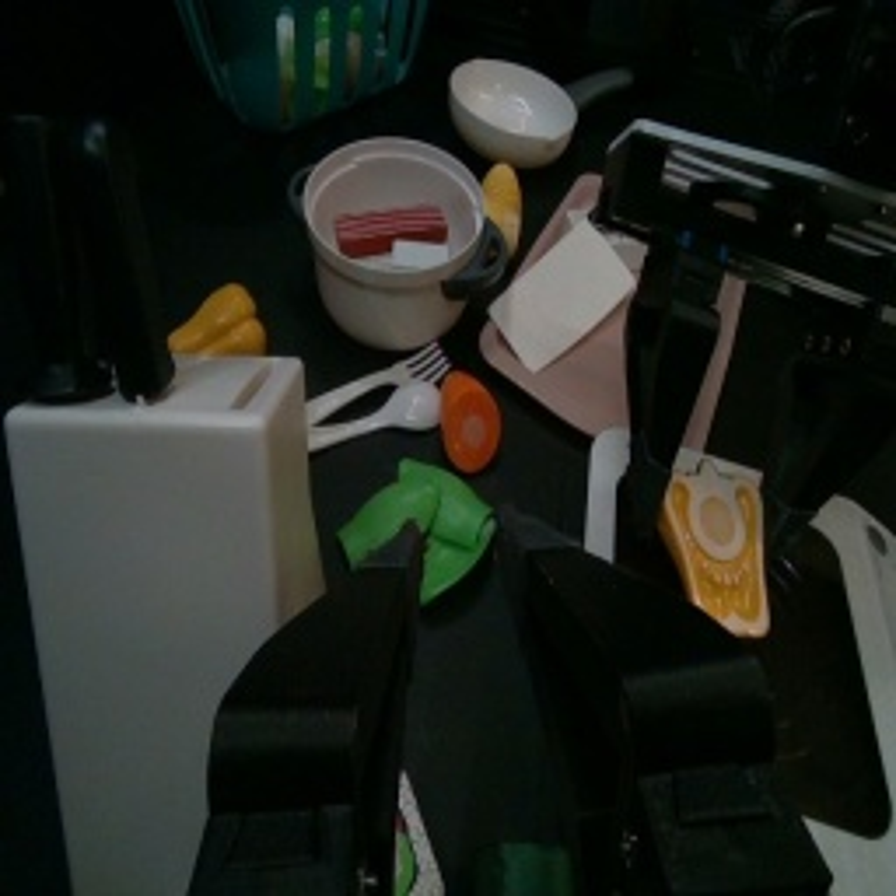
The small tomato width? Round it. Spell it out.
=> three centimetres
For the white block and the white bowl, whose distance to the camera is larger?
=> the white bowl
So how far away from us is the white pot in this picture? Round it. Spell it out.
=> thirty centimetres
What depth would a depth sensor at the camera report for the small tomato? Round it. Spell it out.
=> twenty-eight centimetres
